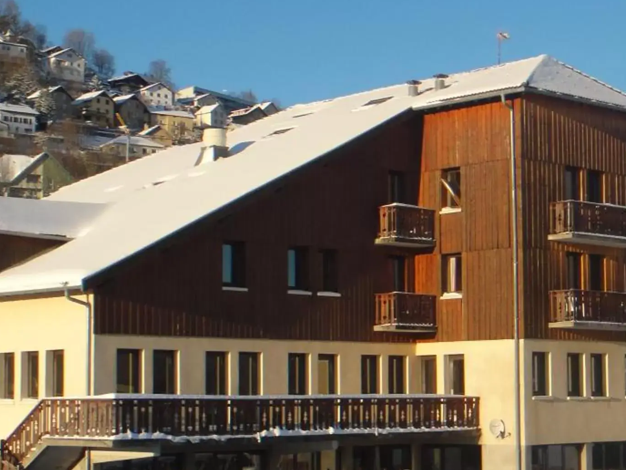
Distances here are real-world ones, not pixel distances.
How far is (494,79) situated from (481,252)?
205 inches

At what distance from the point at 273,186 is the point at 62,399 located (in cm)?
815

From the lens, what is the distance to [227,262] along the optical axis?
33.8 metres

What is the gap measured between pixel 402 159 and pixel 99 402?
507 inches

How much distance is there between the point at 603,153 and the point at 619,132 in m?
1.07

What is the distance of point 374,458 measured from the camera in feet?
117

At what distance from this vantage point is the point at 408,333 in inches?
1458

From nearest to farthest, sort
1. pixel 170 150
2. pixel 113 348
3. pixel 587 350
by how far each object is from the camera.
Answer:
pixel 113 348 → pixel 587 350 → pixel 170 150

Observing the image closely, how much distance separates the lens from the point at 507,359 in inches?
1411

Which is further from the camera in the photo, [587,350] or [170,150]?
[170,150]

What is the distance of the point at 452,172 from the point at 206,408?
37.7 ft

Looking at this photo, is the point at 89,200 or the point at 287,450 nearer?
the point at 287,450

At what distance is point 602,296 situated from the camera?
121 feet

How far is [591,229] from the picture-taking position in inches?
1457

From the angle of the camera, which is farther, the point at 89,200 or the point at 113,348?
the point at 89,200

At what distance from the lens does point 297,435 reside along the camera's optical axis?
31.7 metres

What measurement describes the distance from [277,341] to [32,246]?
6.61 meters

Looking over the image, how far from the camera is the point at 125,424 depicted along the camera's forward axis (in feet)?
93.5

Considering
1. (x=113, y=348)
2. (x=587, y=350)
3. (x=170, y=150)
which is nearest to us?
(x=113, y=348)

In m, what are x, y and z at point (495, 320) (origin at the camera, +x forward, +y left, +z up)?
(36.25, -4.87, -2.27)

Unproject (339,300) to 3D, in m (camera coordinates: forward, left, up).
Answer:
(35.94, -0.71, -1.71)

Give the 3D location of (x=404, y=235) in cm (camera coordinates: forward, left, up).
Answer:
(3680, -245, -1)

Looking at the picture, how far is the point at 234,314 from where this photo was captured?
110 feet
